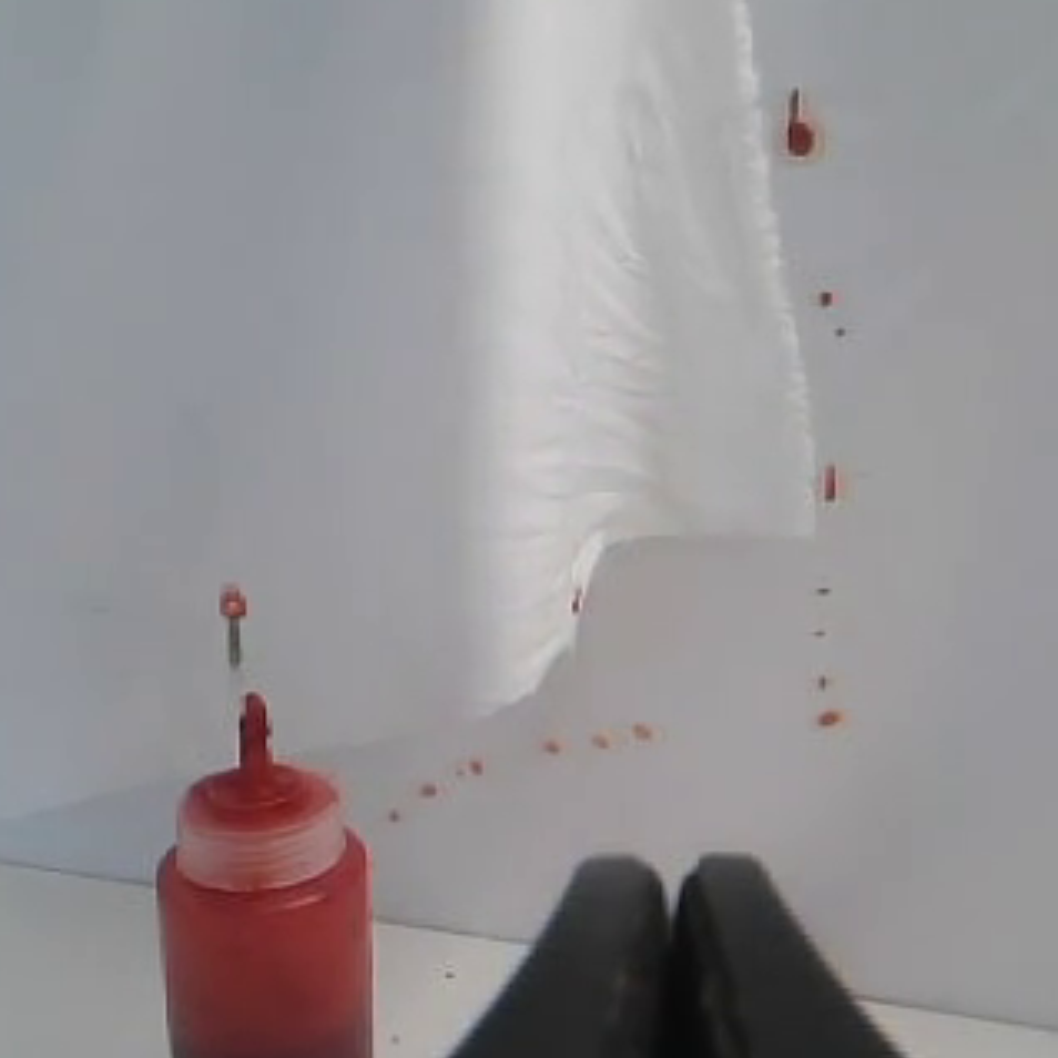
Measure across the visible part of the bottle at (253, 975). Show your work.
True size ≈ 6.9 cm
Endpoints: (165, 977), (371, 974)
Apparent size = √((371 - 165)² + (977 - 974)²) = 206 px
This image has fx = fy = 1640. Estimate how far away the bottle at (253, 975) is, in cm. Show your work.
Depth = focal length × true size / apparent size = 1640 × 6.9 / 206 = 54.9 cm
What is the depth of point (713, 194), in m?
0.596
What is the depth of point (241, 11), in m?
0.623
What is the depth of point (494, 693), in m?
0.581
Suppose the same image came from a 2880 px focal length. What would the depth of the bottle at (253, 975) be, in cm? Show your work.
Depth = focal length × true size / apparent size = 2880 × 6.9 / 206 = 96.5 cm
